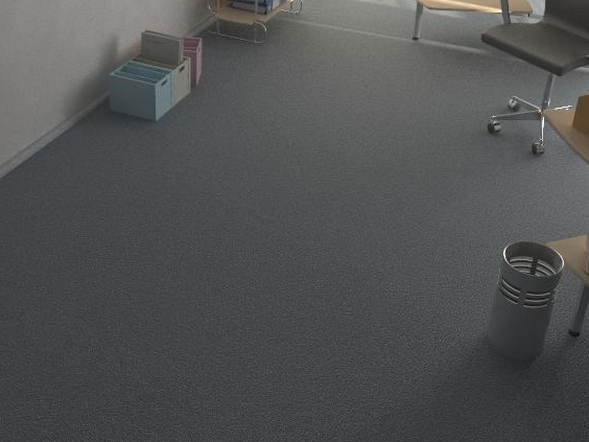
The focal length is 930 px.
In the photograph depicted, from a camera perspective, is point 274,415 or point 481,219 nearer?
point 274,415

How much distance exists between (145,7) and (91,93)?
0.61 m

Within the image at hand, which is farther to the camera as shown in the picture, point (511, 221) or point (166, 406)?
point (511, 221)

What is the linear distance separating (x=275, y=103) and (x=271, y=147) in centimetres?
47

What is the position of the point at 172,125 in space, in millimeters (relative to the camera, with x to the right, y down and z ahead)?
(-584, -461, 4529)

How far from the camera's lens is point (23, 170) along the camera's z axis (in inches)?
162

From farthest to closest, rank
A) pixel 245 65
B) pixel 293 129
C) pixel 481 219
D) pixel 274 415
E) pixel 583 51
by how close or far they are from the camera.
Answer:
pixel 245 65
pixel 293 129
pixel 583 51
pixel 481 219
pixel 274 415

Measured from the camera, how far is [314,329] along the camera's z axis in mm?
3319

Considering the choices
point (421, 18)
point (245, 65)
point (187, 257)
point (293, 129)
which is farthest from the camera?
point (421, 18)

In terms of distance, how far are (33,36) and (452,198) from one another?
6.39 feet

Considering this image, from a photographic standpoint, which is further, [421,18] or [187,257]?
[421,18]

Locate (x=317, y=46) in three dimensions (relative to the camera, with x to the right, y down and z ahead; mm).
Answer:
(140, -1037, 5475)

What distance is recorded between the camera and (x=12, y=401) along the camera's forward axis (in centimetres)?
297

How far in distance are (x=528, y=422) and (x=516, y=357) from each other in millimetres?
299

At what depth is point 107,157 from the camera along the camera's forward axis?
4.24 meters

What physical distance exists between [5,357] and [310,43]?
2.99 m

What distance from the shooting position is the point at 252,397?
3025mm

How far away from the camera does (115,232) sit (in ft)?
12.3

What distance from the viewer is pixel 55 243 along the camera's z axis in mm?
3669

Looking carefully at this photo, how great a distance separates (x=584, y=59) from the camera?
4.21 metres

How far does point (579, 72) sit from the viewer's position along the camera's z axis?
5417mm

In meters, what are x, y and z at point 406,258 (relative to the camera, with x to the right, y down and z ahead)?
(0.45, 0.15, 3.71)

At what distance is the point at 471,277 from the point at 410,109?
147 cm
